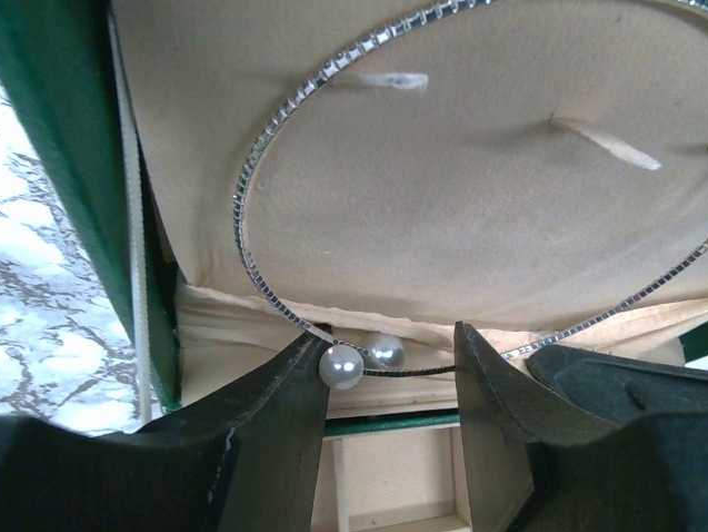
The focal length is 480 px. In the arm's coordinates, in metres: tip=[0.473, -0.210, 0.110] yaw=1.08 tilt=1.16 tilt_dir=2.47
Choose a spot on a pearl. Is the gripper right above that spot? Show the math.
Pearl: pixel (340, 361)
Spot straight below the gripper: (392, 333)
Offset right in the picture ≈ -0.017 m
Offset up in the picture ≈ -0.009 m
Picture right, in the arm's axes = (cos(yaw), sin(yaw)) = (cos(1.08), sin(1.08)) = (0.471, 0.882)
Picture up, in the arm's axes = (-sin(yaw), cos(yaw)) = (-0.882, 0.471)
Move = offset right × picture right + offset up × picture up = -0.017 × (0.471, 0.882) + (-0.009) × (-0.882, 0.471) = (0.000, -0.019) m
Goal = tip + move = (0.473, -0.210) + (0.000, -0.019) = (0.473, -0.229) m
Length of the move = √(0.000² + (-0.019)²) = 0.019 m
Lined up (within 0.02 m)? 0.019 < 0.02, so yes
